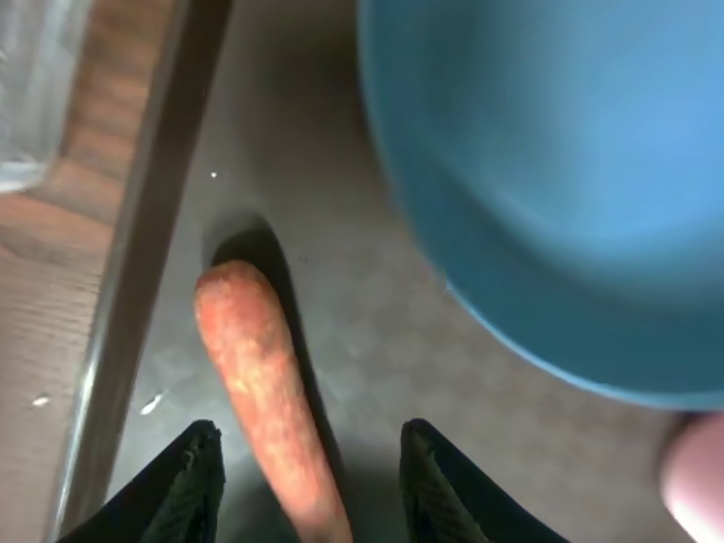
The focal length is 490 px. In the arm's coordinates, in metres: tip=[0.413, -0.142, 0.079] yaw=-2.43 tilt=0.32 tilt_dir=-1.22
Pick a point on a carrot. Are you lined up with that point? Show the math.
Carrot: at (243, 326)
Going straight down, the gripper lands at: (281, 355)
Offset right in the image ≈ -0.012 m
Offset up in the image ≈ 0.010 m
Image right, in the arm's axes = (cos(yaw), sin(yaw)) = (cos(-2.43), sin(-2.43)) = (-0.757, -0.653)
Image up, in the arm's axes = (-sin(yaw), cos(yaw)) = (0.653, -0.757)
Move = offset right * image right + offset up * image up = -0.012 * (-0.757, -0.653) + 0.010 * (0.653, -0.757) = (0.016, 0.000) m
Goal = tip + move = (0.413, -0.142) + (0.016, 0.000) = (0.429, -0.142) m
Distance to move = sqrt(0.016^2 + 0.000^2) = 0.016 m
Lined up (within 0.02 m)? 0.016 < 0.02, so yes
